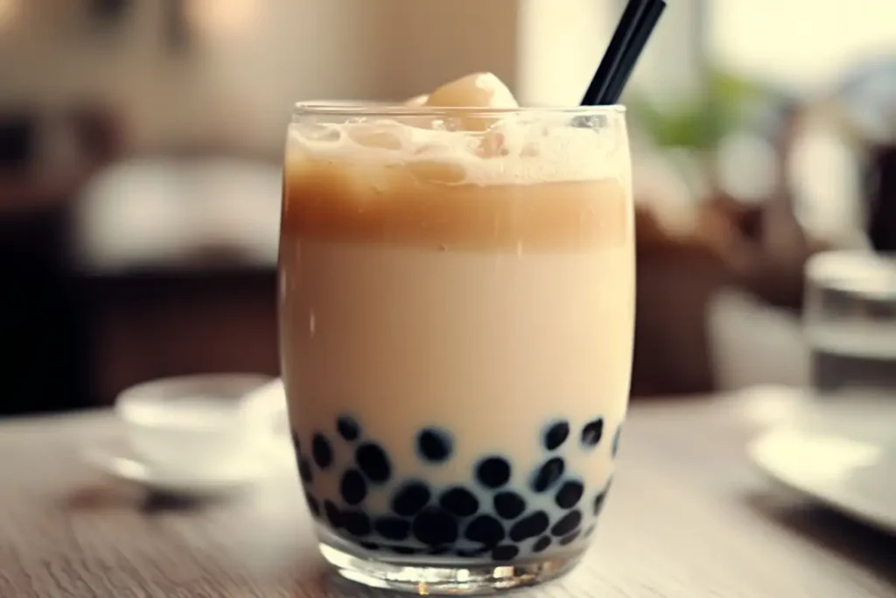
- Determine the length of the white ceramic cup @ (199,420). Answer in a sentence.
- I make the white ceramic cup @ (199,420) about 8.7 centimeters.
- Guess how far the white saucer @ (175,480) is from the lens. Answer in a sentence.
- The white saucer @ (175,480) sits about 85.1 centimeters away.
